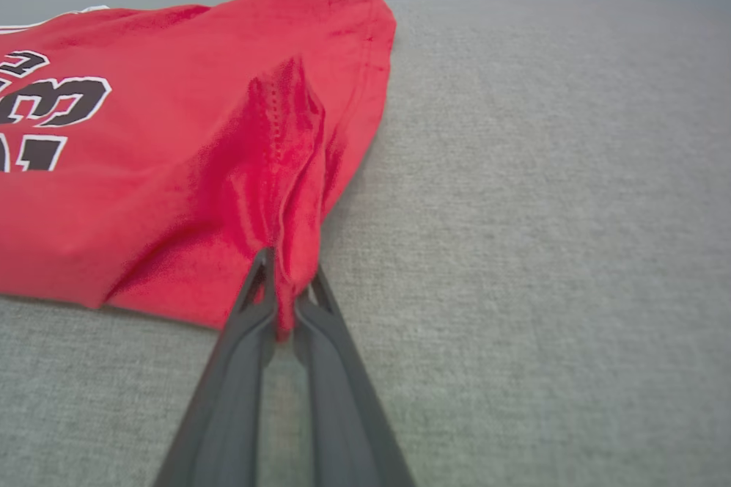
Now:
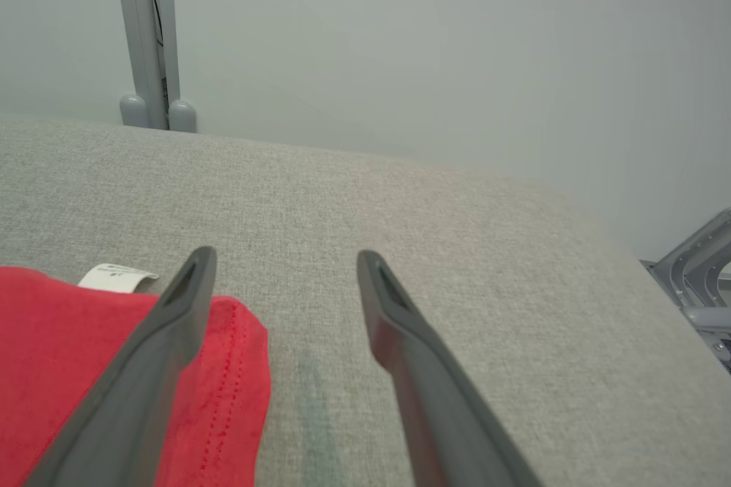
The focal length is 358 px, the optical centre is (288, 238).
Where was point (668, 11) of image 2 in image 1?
out of view
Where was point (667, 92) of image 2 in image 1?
out of view
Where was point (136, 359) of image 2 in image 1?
on the gripper
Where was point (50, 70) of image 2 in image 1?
[165, 0]
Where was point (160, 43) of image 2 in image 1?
out of view
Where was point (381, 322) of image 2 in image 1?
on the gripper
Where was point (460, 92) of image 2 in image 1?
out of view
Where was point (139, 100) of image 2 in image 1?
hidden
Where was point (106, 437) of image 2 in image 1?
on the gripper
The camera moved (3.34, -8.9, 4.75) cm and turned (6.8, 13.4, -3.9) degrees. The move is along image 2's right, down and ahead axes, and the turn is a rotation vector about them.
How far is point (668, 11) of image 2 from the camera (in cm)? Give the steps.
Match in image 1: out of view, so can't triangulate
Depth by eye ≈ 40.2 cm
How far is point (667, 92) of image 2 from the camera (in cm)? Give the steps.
Match in image 1: out of view, so can't triangulate
Depth by eye ≈ 47.2 cm
